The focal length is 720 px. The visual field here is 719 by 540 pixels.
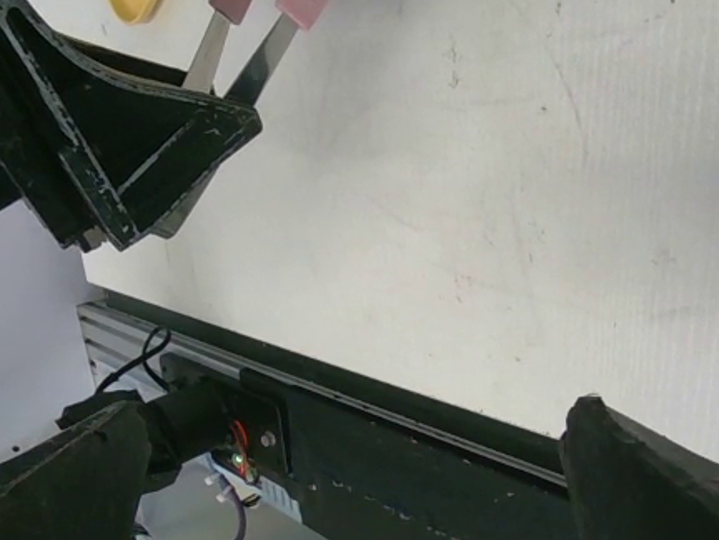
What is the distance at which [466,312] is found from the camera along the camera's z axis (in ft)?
1.372

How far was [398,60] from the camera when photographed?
41.3 centimetres

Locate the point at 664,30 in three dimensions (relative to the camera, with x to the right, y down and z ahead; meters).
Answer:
(0.126, -0.098, 0.304)

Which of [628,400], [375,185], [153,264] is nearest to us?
[628,400]

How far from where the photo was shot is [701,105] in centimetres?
29.9

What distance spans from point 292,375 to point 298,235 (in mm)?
131

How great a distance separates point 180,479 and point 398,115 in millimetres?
523

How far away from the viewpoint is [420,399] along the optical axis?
47.1 centimetres

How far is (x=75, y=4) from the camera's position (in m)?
0.684

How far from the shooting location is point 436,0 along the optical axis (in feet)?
1.258

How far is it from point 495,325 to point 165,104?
0.706 feet

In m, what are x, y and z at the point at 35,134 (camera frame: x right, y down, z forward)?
(-0.115, -0.048, 0.258)

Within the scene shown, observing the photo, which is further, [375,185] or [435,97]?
[375,185]

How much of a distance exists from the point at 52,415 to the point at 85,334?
0.363 feet

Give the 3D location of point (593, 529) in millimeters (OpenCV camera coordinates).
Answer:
(43, 48, 129)

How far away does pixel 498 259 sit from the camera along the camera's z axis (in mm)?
392

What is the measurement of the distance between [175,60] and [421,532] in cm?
40.7

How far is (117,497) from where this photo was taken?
0.128 m

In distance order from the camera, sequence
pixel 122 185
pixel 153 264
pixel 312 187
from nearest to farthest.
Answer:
pixel 122 185 < pixel 312 187 < pixel 153 264

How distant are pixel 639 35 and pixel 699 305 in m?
0.119

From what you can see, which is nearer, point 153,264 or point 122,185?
point 122,185

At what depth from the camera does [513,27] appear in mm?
355

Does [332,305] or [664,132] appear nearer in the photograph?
[664,132]
